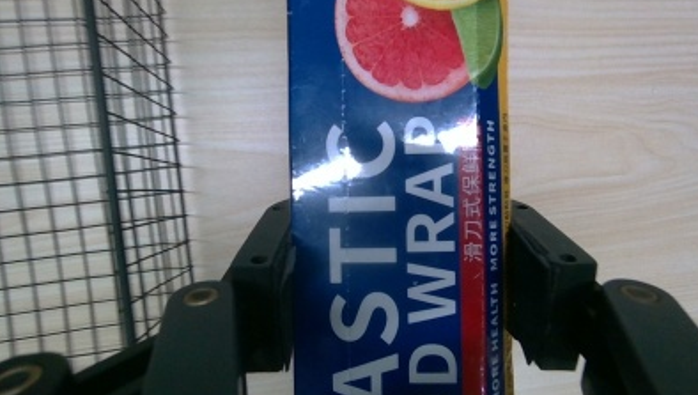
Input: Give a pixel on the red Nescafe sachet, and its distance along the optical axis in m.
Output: I can't find the red Nescafe sachet in this picture.
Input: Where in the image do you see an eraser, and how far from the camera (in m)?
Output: I can't answer that: there isn't an eraser in the photo.
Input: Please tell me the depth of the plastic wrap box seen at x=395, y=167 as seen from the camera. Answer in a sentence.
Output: The depth of the plastic wrap box seen at x=395, y=167 is 0.074 meters.
